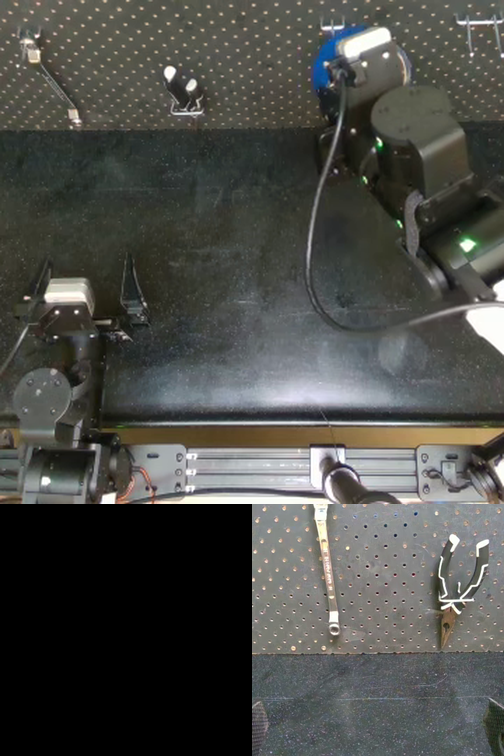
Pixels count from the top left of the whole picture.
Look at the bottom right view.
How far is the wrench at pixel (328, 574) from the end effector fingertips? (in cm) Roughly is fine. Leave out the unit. 25
